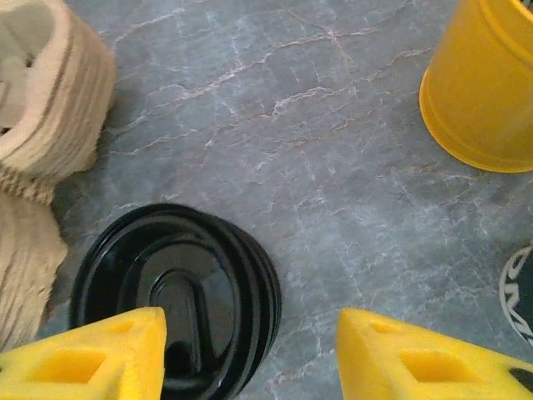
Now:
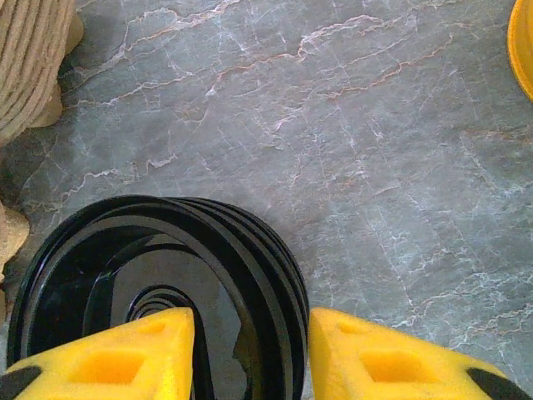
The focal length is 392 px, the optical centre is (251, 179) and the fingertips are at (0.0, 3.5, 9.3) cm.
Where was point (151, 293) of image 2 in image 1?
[169, 277]
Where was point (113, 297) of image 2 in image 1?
[141, 283]
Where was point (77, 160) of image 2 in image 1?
[107, 196]
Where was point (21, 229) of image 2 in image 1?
[64, 247]
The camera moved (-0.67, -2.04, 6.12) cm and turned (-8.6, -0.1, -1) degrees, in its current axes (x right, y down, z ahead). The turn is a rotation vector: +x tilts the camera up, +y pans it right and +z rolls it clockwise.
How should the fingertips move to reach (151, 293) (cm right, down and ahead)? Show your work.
Same point in image 1: (169, 277)
Lens distortion: small
With the camera's turn undone = (169, 277) rotated by (8.6, 0.1, 1) degrees = (171, 215)
Shift in y = 215 − 293 = -78 px
Pixels from centre = 215 − 179 = 36 px
Depth = (focal length × move down − pixels from centre × move ahead) / shift = (392 × (-2.04) − 36 × 6.12) / (-78) = (-799.68 − 220.32) / (-78) = -1020 / (-78) = 13.1 cm
Right of the camera = (x − centre x) × depth / focal length = (151 − 251) × 13.1 / 392 = -3.3 cm
Down from the camera = (y − centre y) × depth / focal length = (293 − 179) × 13.1 / 392 = 3.8 cm
From the fingertips = (right, down, depth) − fingertips = (-3.3, 3.8, 13.1) − (0.0, 3.5, 9.3) = (-3.3, 0.3, 3.8) cm
Between the fingers? no
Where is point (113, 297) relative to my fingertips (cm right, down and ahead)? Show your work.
Same point in image 1: (141, 283)
Lens distortion: small
With the camera's turn undone = (141, 283) rotated by (8.6, 0.1, 1) degrees = (143, 220)
Shift in y = 220 − 297 = -77 px
Pixels from centre = 220 − 179 = 41 px
Depth = (focal length × move down − pixels from centre × move ahead) / shift = (392 × (-2.04) − 41 × 6.12) / (-77) = (-799.68 − 250.92) / (-77) = -1050.6 / (-77) = 13.6 cm
Right of the camera = (x − centre x) × depth / focal length = (113 − 251) × 13.6 / 392 = -4.8 cm
Down from the camera = (y − centre y) × depth / focal length = (297 − 179) × 13.6 / 392 = 4.1 cm
From the fingertips = (right, down, depth) − fingertips = (-4.8, 4.1, 13.6) − (0.0, 3.5, 9.3) = (-4.8, 0.6, 4.3) cm
Between the fingers? no
